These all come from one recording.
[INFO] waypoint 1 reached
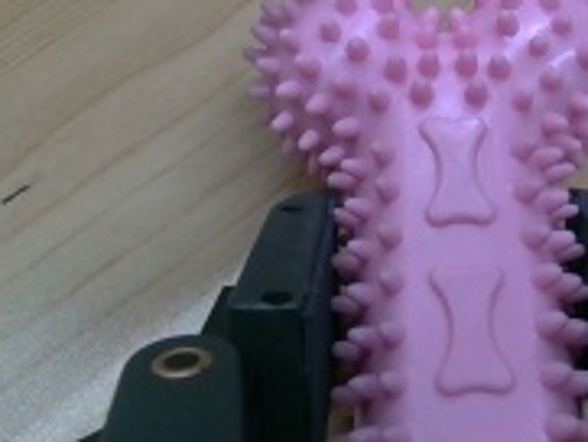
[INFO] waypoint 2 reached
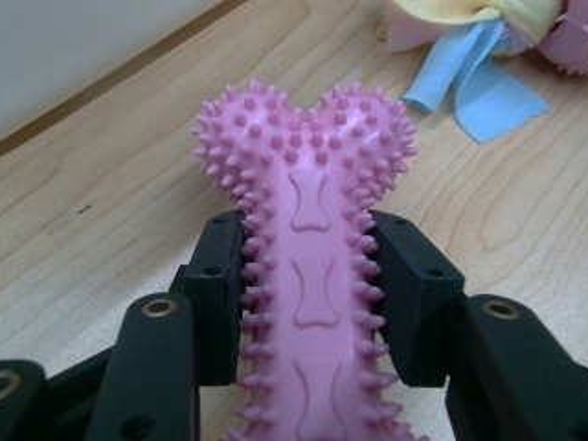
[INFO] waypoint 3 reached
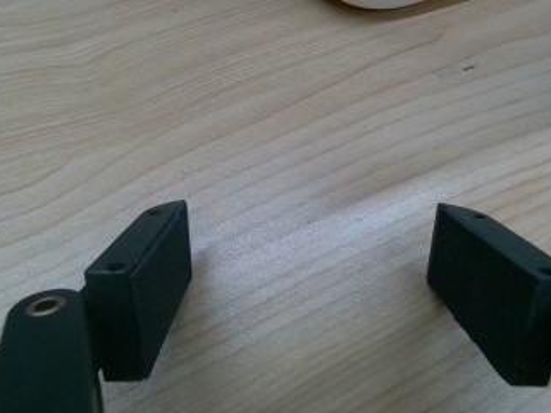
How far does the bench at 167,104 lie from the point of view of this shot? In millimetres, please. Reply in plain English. It's 139 mm away.
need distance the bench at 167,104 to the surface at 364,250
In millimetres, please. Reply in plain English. The distance is about 88 mm.
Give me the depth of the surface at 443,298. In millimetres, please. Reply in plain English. The camera is 101 mm from the surface at 443,298.
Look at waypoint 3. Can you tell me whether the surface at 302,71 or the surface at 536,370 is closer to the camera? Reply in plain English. The surface at 536,370, by the look of it.
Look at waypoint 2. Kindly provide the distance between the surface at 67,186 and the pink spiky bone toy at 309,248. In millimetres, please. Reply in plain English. 106 mm or so.
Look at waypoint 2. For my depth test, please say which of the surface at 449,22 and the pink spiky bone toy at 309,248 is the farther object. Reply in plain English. The surface at 449,22 is further away.
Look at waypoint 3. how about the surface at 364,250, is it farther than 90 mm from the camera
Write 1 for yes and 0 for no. 1
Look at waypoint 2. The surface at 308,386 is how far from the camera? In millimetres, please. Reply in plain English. The camera is 64 mm from the surface at 308,386.
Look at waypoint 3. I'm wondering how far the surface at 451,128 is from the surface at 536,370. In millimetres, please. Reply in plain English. It comes to 93 mm.
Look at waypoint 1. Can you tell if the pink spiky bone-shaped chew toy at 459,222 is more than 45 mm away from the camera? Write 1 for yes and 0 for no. 1
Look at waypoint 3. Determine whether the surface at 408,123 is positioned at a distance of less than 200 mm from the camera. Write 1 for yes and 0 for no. 1
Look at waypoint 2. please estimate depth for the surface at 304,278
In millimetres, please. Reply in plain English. It's roughly 73 mm from the lens.
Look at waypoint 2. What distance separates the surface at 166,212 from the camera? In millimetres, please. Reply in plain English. I'd say 136 mm.
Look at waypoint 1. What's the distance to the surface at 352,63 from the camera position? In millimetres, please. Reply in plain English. The surface at 352,63 sits about 88 mm away.
